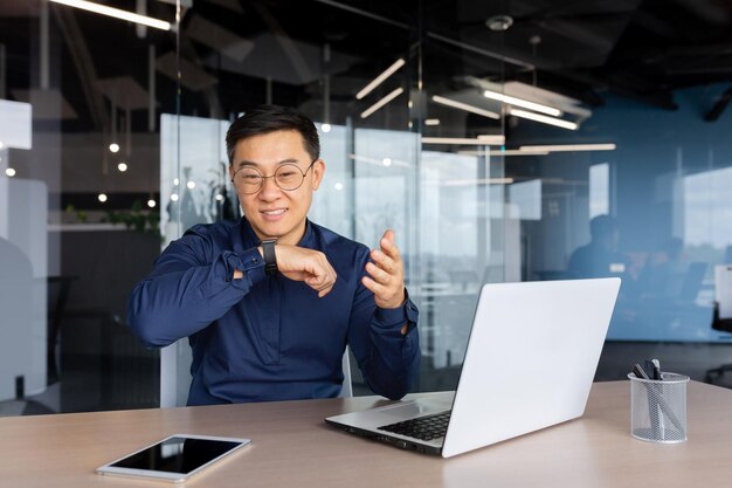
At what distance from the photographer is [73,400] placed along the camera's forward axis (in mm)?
3713

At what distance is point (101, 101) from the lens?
3.77 m

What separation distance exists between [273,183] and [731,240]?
5.48 meters

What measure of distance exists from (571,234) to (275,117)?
15.8ft

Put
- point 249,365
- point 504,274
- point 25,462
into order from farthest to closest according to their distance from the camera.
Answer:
point 504,274, point 249,365, point 25,462

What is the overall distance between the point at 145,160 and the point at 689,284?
5066 mm

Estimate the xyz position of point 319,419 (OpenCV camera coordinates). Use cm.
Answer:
(-10, 37, 128)

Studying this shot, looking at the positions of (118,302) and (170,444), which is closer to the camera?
(170,444)

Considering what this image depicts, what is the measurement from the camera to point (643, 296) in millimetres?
6113

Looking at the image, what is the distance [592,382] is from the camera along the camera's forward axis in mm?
1346

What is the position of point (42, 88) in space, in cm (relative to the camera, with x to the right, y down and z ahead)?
(-190, -91, 359)

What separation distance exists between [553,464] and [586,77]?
19.2ft

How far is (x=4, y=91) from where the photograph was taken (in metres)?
3.47

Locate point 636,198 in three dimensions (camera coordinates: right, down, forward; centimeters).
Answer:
(266, -45, 601)

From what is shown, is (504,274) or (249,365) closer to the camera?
(249,365)

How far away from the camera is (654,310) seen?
611 centimetres

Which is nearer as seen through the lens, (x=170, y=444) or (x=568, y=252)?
(x=170, y=444)

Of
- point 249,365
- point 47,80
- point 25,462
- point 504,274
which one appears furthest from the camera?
point 504,274

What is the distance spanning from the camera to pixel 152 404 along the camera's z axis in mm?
3885

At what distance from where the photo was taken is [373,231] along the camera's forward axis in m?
4.53

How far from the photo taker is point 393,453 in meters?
1.04

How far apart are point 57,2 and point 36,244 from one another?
1.46m

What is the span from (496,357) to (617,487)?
10.0 inches
